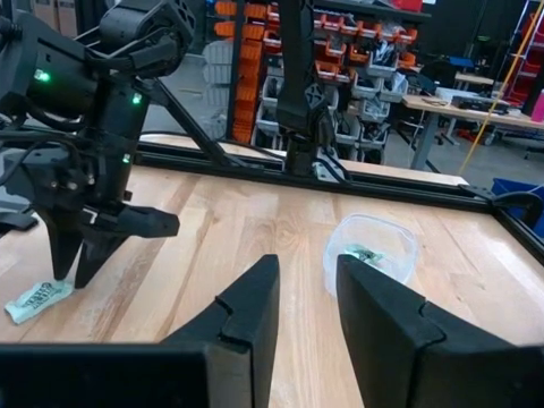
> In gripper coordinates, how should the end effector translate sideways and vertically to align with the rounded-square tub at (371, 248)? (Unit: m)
Go 0.128 m to the right and 0.178 m down.
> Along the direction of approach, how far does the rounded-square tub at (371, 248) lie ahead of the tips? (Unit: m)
Roughly 0.358 m.
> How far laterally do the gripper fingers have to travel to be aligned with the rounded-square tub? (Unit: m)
It's 0.128 m to the right.
